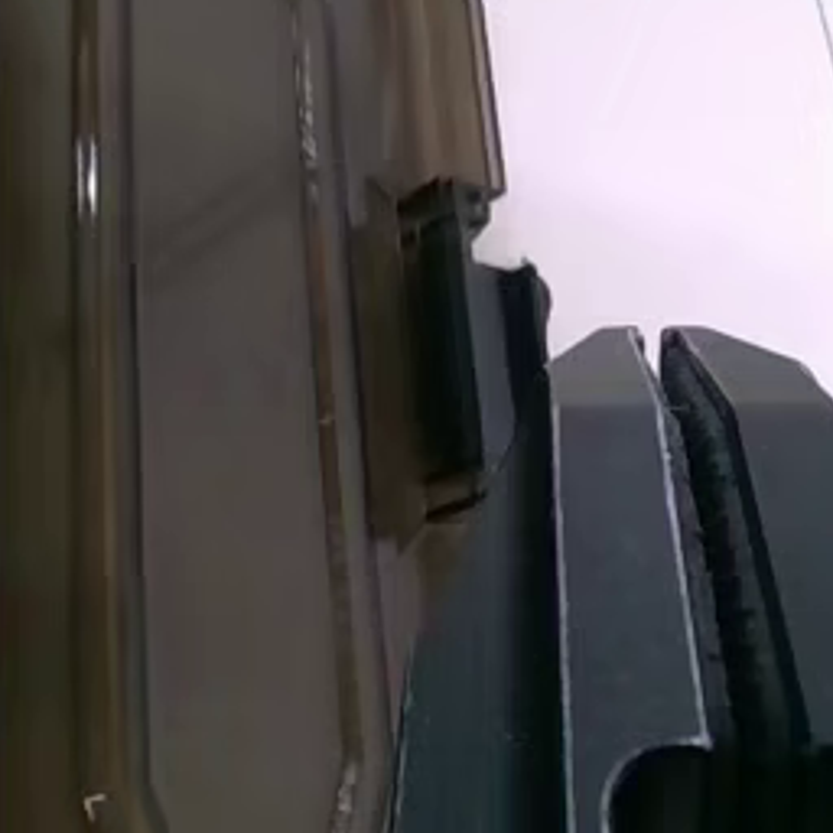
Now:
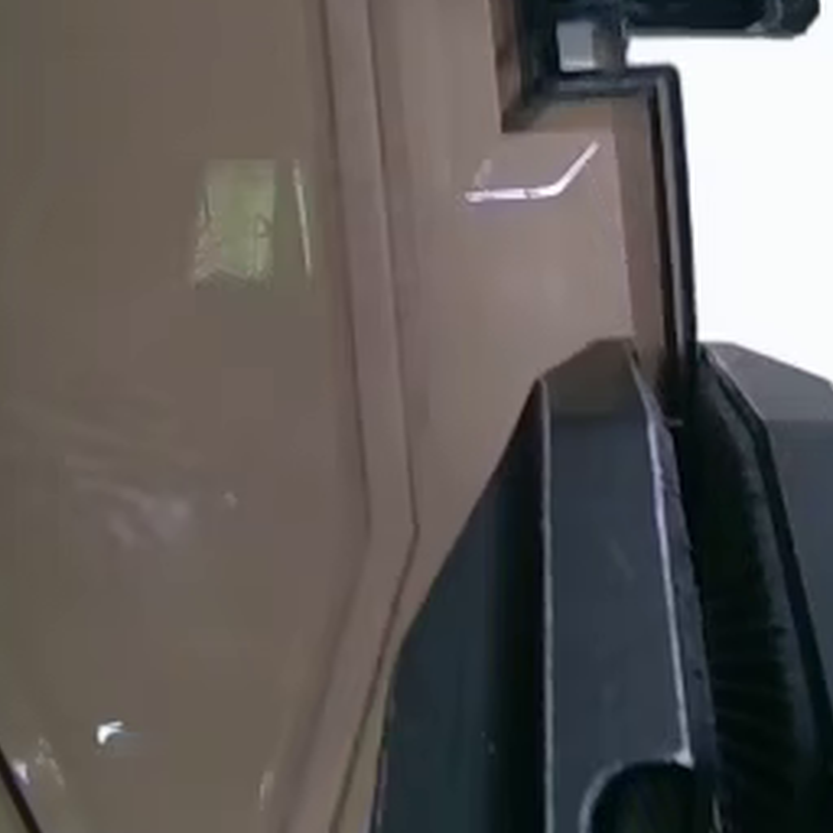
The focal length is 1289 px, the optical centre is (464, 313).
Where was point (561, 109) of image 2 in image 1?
moved
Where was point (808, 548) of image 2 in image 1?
on the gripper
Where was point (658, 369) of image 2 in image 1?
on the gripper
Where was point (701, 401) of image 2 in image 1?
on the gripper
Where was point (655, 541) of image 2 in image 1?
on the gripper
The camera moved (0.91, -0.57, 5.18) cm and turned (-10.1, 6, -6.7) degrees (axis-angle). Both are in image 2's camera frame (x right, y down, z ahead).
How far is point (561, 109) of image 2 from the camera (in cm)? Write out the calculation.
In image 1: it moved, so can't triangulate
Depth: about 10.3 cm
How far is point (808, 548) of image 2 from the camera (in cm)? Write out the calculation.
In image 1: it moves with the camera, so can't triangulate
Depth: about 6.7 cm
